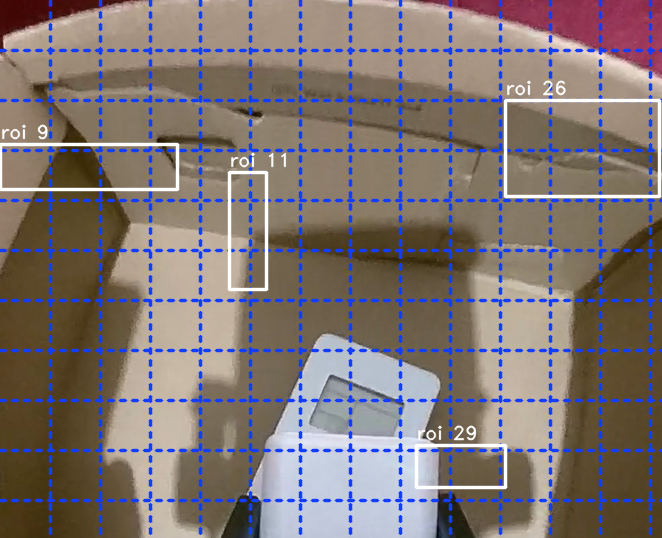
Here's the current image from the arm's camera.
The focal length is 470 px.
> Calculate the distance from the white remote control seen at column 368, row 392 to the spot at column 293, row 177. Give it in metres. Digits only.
0.077
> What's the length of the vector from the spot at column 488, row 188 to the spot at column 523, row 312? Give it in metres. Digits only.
0.066
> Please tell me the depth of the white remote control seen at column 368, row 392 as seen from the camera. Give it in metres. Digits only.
0.155
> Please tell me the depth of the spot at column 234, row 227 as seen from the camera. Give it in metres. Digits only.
0.197
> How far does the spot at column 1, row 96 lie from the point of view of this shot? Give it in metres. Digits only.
0.116
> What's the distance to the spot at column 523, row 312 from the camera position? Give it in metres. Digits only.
0.181
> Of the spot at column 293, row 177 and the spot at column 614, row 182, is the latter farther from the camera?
no
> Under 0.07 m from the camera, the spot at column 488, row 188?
no
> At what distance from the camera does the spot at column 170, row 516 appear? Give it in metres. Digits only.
0.152
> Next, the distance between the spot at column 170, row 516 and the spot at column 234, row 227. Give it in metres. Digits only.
0.119
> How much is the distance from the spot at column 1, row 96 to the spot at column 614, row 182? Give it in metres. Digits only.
0.184
